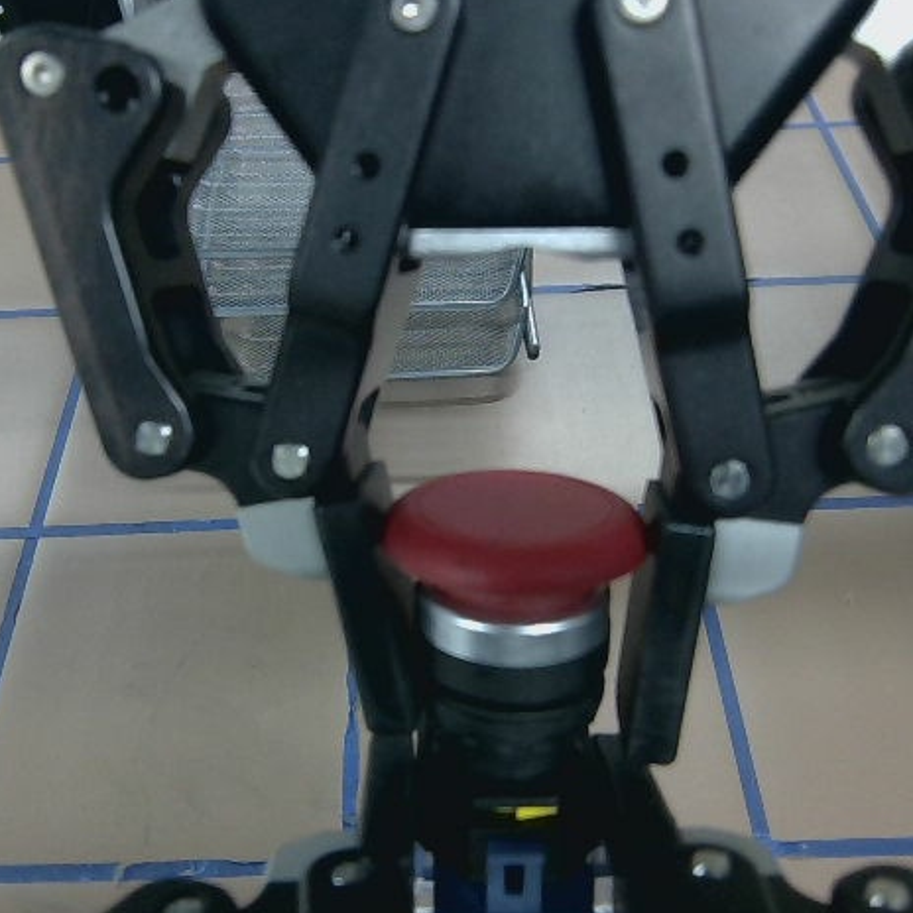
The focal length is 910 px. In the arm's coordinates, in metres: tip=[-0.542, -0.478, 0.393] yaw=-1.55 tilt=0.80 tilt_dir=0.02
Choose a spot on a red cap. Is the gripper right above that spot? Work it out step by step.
Red cap: pixel (514, 547)
Going straight down, the gripper lands at: (501, 791)
Error right in the picture ≈ 0.000 m
Error up in the picture ≈ 0.012 m
Picture right, in the arm's axes = (cos(yaw), sin(yaw)) = (cos(-1.55), sin(-1.55)) = (0.021, -1.000)
Picture up, in the arm's axes = (-sin(yaw), cos(yaw)) = (1.000, 0.021)
Move = error right · picture right + error up · picture up = 0.000 · (0.021, -1.000) + 0.012 · (1.000, 0.021) = (0.012, 0.000) m
Target = tip + move = (-0.542, -0.478) + (0.012, 0.000) = (-0.530, -0.478) m
Distance to move = √(0.012² + 0.000²) = 0.012 m
Lined up (within 0.02 m)? 0.012 < 0.02, so yes
